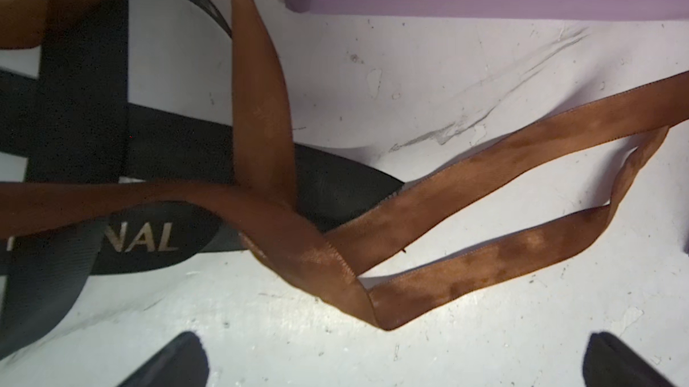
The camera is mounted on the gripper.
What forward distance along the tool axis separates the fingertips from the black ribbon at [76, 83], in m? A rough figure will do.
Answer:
0.06 m
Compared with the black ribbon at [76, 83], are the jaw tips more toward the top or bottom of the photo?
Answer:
bottom
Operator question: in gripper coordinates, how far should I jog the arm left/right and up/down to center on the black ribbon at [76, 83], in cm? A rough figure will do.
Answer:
11 cm to the left, 4 cm up
